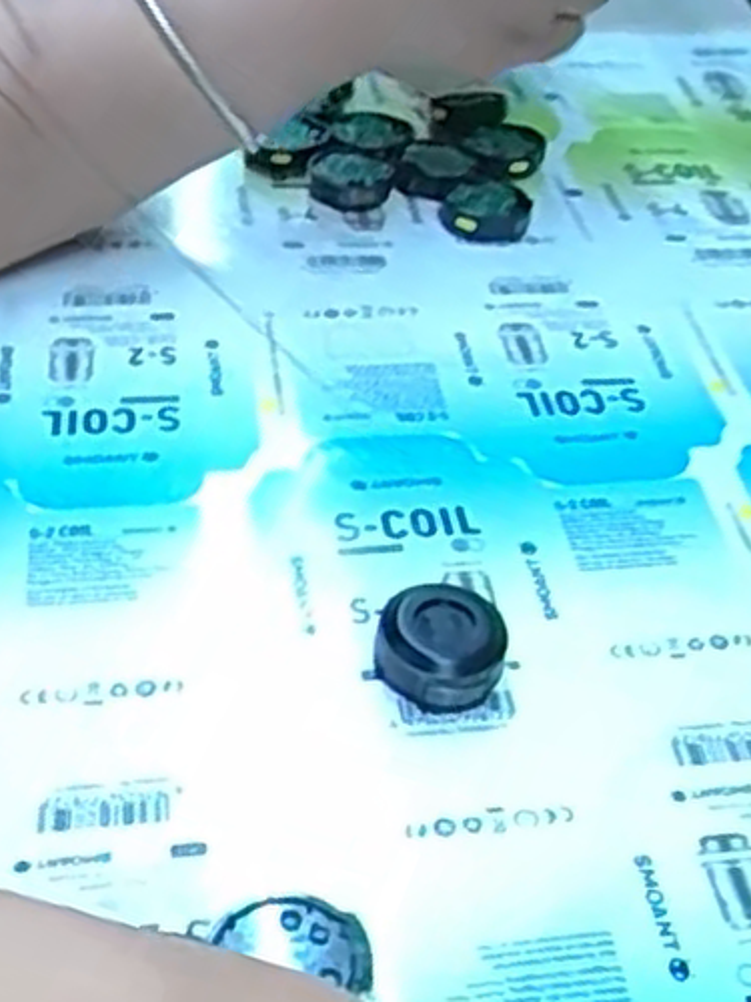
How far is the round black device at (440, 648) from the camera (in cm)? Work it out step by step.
Endpoints: (373, 646), (508, 646)
Actual span ≈ 3.1 cm
Span in pixels = 508 - 373 = 135 px
Focal length ≈ 1320 px
Distance = focal length · actual span / span in pixels = 1320 · 3.1 / 135 = 30.3 cm
